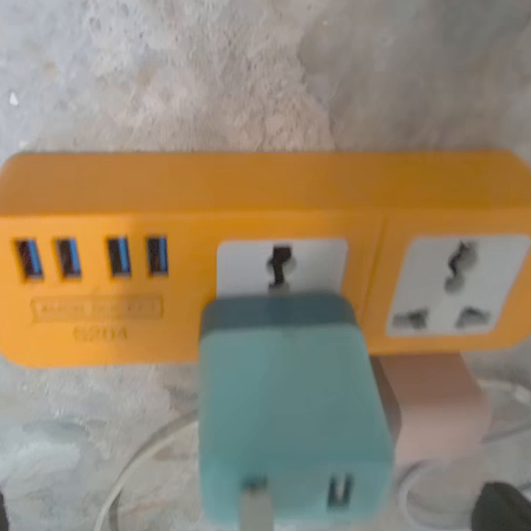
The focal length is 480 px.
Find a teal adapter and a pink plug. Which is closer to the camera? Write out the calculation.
Teal adapter: pixel (290, 405), depth ≈ 10.3 cm
Pink plug: pixel (439, 405), depth ≈ 14.4 cm
Compare the depths: 10.3 < 14.4
Answer: teal adapter
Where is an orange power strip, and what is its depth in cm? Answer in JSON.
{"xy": [271, 257], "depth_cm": 12.6}
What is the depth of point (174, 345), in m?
0.138
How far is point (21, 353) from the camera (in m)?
0.135
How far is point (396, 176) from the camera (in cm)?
13.3
